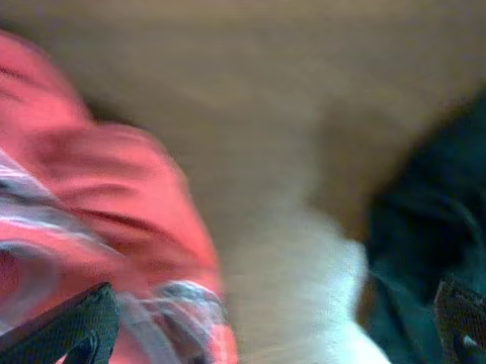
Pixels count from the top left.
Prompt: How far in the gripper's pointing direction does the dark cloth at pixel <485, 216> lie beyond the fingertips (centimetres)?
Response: 13.4 centimetres

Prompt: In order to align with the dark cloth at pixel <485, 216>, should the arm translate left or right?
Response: Right

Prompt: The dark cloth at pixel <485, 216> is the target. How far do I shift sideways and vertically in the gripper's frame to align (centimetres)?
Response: Right by 15.3 centimetres, then down by 5.6 centimetres

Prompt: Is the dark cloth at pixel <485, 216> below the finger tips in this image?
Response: No

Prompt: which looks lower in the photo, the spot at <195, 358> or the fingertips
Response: The spot at <195, 358>

